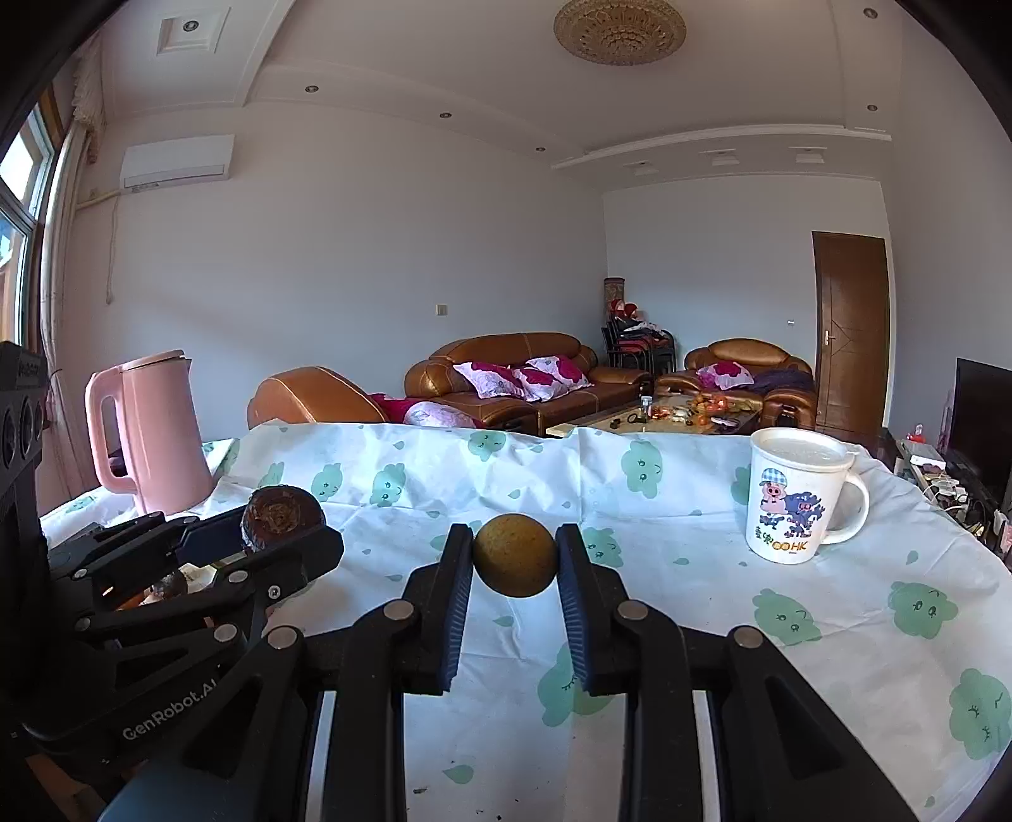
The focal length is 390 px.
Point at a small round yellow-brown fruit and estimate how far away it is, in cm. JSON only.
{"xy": [514, 549], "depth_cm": 10.8}
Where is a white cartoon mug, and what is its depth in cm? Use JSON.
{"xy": [799, 469], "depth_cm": 23.1}
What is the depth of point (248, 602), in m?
0.09
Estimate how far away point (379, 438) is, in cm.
47.5
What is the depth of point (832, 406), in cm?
296.5
